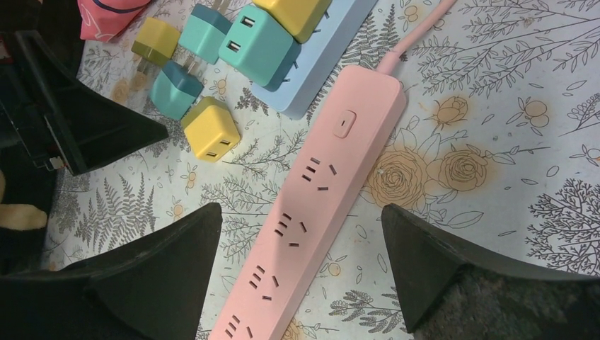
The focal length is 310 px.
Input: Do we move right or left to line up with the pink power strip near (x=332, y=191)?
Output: right
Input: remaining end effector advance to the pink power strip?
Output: 0.034 m
